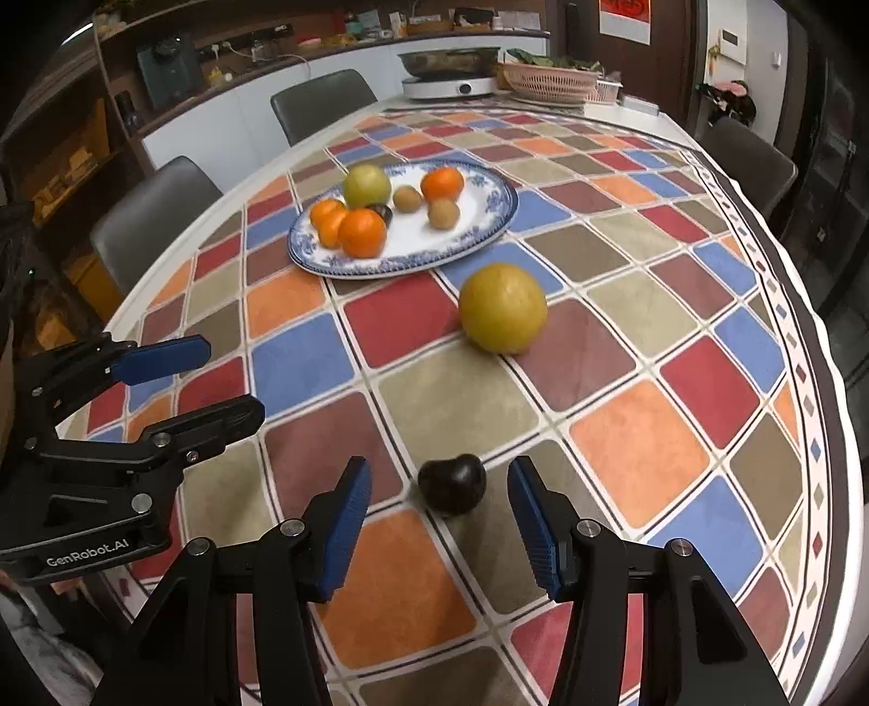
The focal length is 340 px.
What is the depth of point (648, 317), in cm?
19.9
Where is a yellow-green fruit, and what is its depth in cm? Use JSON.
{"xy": [503, 308], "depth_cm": 16.3}
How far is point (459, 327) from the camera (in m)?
0.208
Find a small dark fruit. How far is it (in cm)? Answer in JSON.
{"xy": [453, 484], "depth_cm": 13.5}
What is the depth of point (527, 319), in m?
0.164
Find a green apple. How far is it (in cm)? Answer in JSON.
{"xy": [367, 186], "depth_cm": 27.7}
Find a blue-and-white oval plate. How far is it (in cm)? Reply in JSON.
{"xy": [478, 239], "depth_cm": 23.6}
